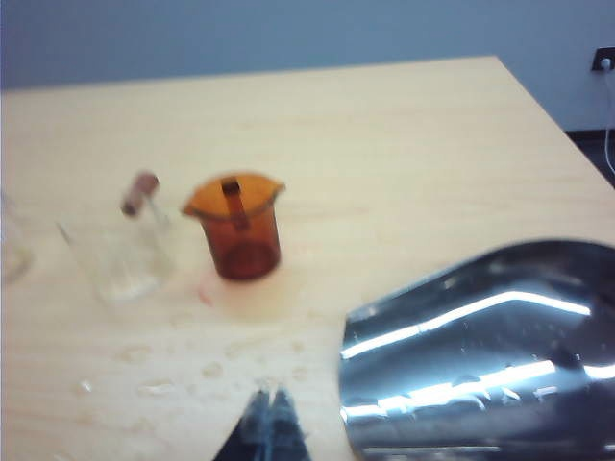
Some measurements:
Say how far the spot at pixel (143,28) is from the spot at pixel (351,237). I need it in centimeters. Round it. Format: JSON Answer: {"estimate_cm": 164}
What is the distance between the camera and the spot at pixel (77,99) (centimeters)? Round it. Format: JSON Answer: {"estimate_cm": 66}
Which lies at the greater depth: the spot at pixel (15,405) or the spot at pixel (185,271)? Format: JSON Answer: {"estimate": "spot at pixel (185,271)"}
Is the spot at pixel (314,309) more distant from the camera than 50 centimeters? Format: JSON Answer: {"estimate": false}
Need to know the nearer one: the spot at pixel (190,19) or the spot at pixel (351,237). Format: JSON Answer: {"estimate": "spot at pixel (351,237)"}
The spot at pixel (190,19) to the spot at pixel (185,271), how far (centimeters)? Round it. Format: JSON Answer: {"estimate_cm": 155}
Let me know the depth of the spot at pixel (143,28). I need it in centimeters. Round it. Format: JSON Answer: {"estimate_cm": 164}
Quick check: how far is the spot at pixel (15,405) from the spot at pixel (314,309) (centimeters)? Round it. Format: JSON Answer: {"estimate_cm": 18}
